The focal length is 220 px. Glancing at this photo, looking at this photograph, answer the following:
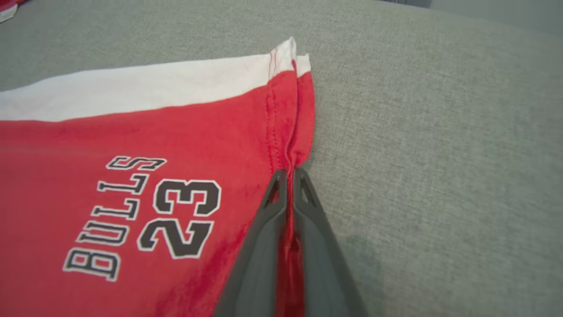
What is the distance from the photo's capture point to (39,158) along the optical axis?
0.359 feet

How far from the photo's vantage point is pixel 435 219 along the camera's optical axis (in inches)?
3.91

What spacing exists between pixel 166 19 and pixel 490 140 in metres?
0.257

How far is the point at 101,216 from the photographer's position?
0.096 meters

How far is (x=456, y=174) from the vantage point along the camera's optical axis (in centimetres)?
10.7

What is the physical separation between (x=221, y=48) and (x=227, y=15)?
0.150 ft

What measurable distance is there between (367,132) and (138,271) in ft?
0.413

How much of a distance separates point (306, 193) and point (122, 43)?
20.5cm

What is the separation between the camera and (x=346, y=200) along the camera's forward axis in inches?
4.19

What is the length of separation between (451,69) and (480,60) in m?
0.025

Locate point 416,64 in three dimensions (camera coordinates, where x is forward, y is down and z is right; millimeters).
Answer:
(142, -61, 89)

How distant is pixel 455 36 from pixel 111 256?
24.7cm

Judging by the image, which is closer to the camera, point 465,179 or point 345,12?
point 465,179

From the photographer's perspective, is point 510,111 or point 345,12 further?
point 345,12

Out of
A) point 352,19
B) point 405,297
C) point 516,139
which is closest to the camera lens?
point 405,297

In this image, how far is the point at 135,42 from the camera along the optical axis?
0.178 metres

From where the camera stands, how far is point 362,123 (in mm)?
124

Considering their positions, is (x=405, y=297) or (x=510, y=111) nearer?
(x=405, y=297)

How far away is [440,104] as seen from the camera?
0.411 feet

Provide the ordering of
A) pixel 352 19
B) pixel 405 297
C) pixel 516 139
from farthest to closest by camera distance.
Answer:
1. pixel 352 19
2. pixel 516 139
3. pixel 405 297

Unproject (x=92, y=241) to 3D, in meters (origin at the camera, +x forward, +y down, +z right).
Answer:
(0.091, 0.037, -0.082)

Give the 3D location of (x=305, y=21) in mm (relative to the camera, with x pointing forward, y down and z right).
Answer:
(174, -110, 19)

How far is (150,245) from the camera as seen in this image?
89 mm
